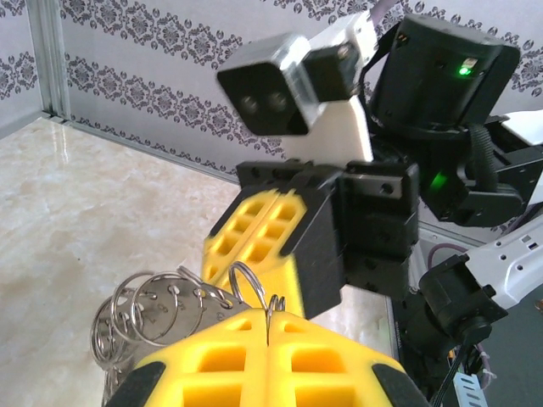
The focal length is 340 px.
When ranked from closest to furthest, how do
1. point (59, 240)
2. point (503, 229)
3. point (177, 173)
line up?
point (59, 240), point (177, 173), point (503, 229)

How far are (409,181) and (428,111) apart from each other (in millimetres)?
69

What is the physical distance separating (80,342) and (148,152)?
0.42 meters

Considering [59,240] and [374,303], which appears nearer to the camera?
[59,240]

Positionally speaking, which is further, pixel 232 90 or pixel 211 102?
pixel 211 102

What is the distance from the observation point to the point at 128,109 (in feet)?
2.33

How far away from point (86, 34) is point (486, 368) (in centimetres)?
88.2

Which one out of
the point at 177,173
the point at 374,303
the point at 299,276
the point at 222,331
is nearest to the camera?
the point at 222,331

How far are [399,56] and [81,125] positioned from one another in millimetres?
713

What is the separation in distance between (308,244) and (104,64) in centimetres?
69.1

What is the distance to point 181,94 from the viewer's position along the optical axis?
66.7 centimetres

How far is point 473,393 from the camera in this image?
44.0 cm

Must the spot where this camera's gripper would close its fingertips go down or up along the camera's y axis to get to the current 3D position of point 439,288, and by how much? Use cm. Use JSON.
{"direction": "down", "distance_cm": 6.7}

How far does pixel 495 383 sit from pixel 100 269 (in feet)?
1.86

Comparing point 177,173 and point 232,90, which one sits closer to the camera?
point 232,90

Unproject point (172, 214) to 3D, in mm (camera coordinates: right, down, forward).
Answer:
(-153, 13, 550)

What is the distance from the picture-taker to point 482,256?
0.39m

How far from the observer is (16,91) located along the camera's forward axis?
0.63 meters

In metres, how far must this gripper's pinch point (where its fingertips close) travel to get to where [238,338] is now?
0.02

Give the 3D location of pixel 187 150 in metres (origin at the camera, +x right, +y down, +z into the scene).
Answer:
(-0.173, -0.124, 0.740)

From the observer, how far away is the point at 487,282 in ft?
1.22

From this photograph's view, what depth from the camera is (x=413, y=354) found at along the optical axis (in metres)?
0.45

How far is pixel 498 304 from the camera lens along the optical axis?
1.207 feet

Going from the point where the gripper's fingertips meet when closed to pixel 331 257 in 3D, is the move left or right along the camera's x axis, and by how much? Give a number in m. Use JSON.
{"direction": "right", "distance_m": 0.030}

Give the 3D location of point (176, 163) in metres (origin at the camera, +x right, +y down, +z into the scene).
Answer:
(-0.182, -0.087, 0.675)

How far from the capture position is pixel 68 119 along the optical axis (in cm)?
71.2

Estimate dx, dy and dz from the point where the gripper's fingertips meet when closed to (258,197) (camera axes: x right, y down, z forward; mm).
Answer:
(-5, -39, 75)
